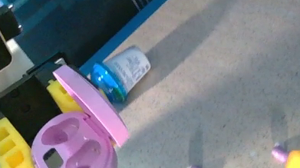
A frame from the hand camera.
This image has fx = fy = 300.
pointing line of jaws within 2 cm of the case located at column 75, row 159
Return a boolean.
false

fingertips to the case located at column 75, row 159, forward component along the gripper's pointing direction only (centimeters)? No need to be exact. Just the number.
5

